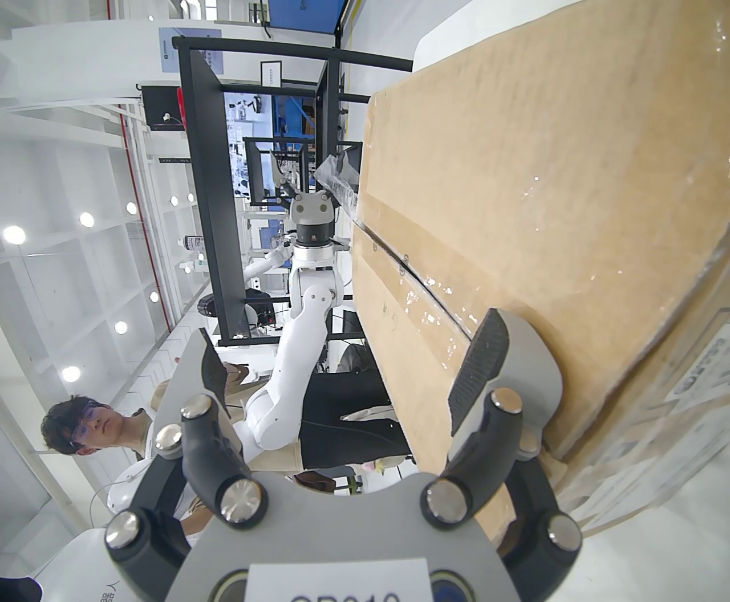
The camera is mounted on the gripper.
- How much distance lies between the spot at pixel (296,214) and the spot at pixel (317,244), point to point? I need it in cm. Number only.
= 6.3
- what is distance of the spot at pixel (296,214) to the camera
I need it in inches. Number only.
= 18.5
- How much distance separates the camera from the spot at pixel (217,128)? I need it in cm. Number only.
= 77.4
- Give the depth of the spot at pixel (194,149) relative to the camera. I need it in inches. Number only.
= 25.6
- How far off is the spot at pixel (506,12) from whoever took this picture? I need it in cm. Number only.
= 29.0
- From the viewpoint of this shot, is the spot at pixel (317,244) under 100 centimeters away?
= yes
